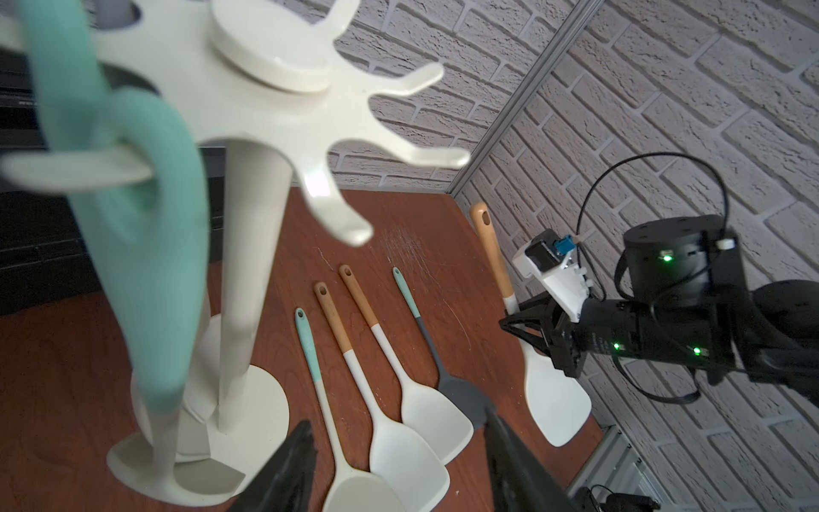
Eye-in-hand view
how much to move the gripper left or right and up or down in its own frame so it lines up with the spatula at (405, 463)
0.1 inches right / 12.7 inches down.
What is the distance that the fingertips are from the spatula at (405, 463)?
14.5 inches.
